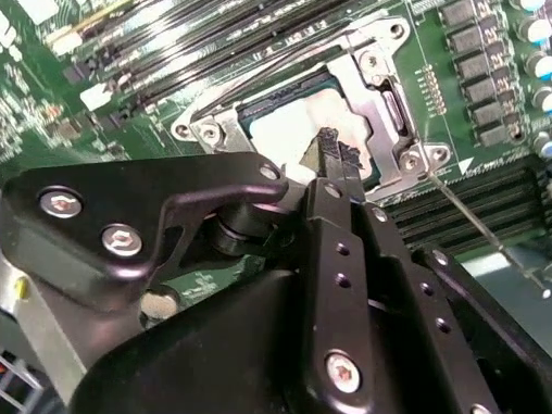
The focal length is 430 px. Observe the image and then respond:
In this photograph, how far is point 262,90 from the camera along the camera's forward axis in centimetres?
16.8

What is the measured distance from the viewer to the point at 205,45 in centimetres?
15.9

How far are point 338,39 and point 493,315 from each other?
107mm

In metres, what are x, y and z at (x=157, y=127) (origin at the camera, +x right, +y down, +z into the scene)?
(-0.050, -0.033, 0.183)

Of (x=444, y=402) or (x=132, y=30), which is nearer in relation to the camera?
(x=444, y=402)

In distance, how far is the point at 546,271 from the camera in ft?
0.616

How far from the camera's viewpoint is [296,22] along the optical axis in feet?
0.502

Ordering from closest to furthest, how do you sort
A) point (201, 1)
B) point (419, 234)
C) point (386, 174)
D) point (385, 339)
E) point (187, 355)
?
point (187, 355) → point (385, 339) → point (201, 1) → point (386, 174) → point (419, 234)

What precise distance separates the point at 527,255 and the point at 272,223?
15.1 centimetres

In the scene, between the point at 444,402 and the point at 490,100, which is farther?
the point at 490,100

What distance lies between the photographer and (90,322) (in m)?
0.070

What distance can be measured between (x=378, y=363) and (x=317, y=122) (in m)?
0.109

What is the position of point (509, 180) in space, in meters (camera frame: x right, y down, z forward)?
(0.100, -0.011, 0.180)

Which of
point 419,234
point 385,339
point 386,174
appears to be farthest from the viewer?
point 419,234

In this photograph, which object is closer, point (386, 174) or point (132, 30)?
point (132, 30)

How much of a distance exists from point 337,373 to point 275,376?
0.010 meters

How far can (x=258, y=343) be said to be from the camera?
0.071 meters

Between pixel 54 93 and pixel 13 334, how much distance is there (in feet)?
0.415

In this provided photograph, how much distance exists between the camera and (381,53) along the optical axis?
0.506ft

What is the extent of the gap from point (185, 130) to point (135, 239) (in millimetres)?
116

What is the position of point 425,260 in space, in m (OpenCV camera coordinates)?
(0.039, 0.014, 0.113)

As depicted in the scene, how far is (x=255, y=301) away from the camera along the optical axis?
7.8 centimetres

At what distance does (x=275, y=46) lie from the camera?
15.9cm
